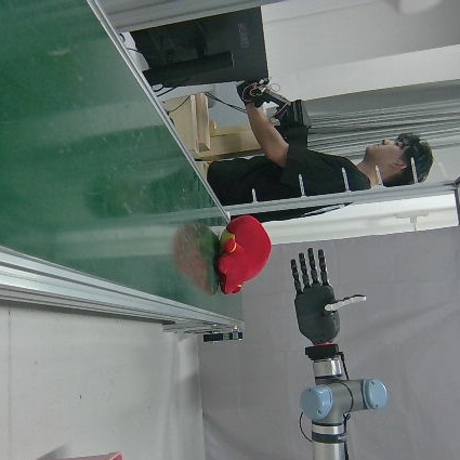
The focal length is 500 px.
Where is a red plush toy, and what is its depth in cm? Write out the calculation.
Position in the image: (244, 264)
Edges: (220, 237), (256, 273)
Size in the image = sqrt((256 - 220)^2 + (273 - 237)^2) = 51 px
Real size ≈ 11.5 cm
Distance from the camera = focal length * real size / size in the image = 500 * 11.5 / 51 = 112.7 cm
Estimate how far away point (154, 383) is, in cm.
121.7
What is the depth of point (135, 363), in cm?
109.5
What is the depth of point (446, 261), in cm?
160.7
